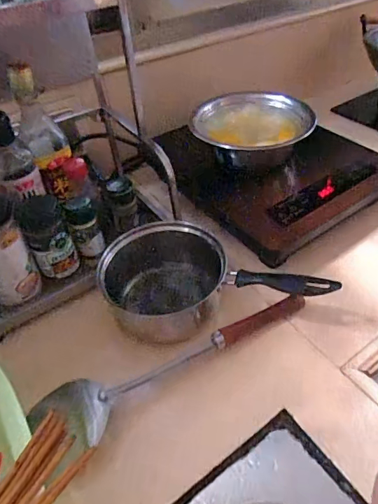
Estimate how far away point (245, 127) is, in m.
0.693
